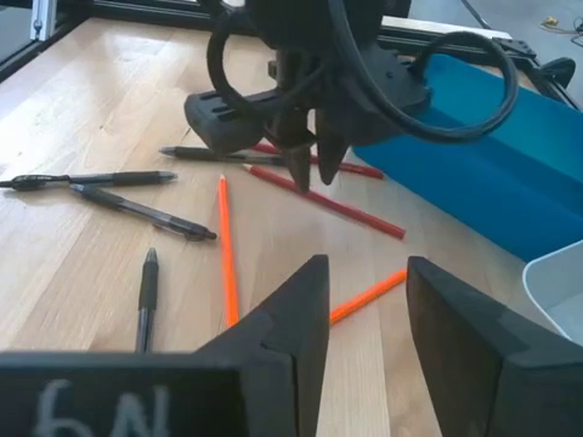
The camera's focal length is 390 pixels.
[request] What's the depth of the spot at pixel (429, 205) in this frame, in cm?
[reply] 38 cm.
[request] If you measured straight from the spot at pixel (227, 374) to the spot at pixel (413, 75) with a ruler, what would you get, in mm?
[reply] 242 mm.
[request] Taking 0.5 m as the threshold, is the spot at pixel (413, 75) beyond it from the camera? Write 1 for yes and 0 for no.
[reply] 0
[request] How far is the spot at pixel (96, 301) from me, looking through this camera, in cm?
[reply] 28 cm.
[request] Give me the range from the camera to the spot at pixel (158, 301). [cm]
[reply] 28 cm.
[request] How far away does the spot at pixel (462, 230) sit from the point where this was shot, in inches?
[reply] 14 in.
